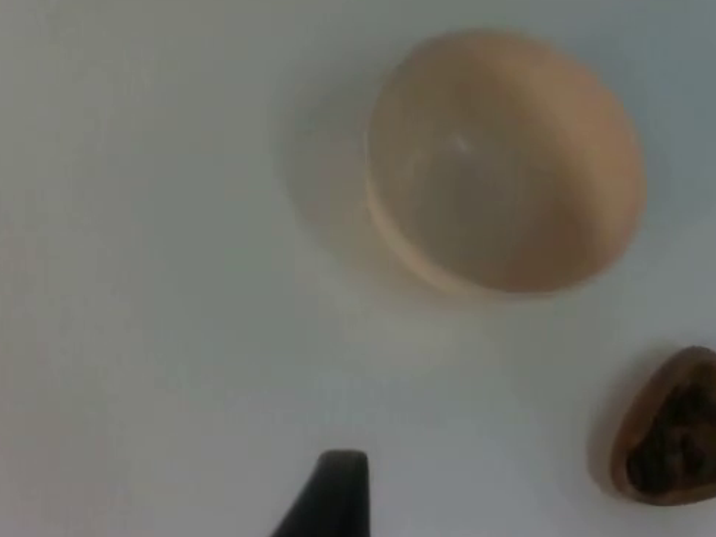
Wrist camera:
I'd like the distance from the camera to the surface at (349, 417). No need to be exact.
It's roughly 444 millimeters from the lens.
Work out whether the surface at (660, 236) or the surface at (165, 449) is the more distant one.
It's the surface at (660, 236).
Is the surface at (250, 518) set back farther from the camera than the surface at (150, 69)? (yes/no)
No.
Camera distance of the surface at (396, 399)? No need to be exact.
Depth: 452 millimeters.
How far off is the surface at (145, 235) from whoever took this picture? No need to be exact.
Roughly 453 millimeters.
